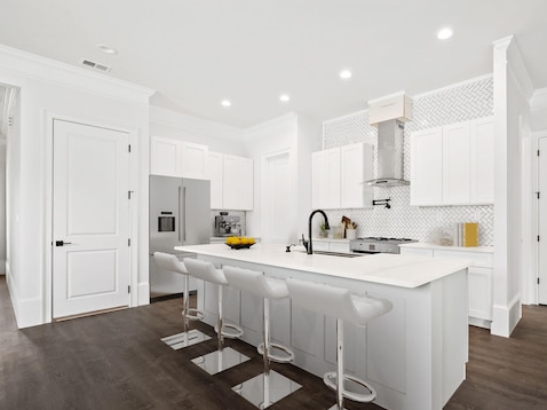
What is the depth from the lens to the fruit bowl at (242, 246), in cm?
332.0
